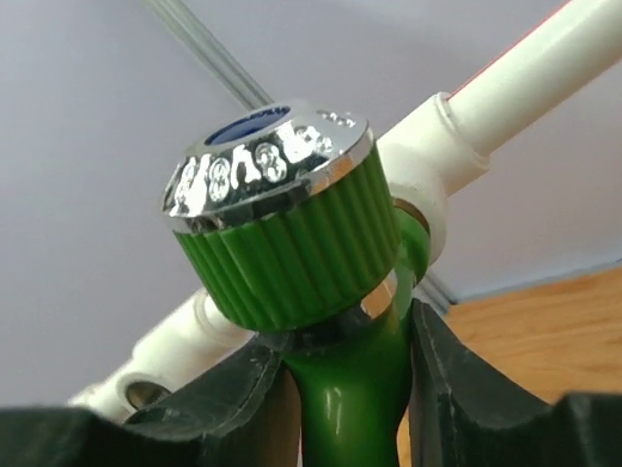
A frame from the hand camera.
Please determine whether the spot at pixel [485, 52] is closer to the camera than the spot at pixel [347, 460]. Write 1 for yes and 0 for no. 0
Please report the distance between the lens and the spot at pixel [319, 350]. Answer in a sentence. Seen from the camera, the spot at pixel [319, 350] lies at a depth of 4.2in.
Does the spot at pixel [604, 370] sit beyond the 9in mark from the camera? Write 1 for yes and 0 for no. 1
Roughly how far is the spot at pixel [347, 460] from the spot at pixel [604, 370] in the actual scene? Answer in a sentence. The vector from the spot at pixel [347, 460] to the spot at pixel [604, 370] has a length of 21.3in.
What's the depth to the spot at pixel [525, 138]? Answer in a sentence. The distance from the camera to the spot at pixel [525, 138] is 25.0in.
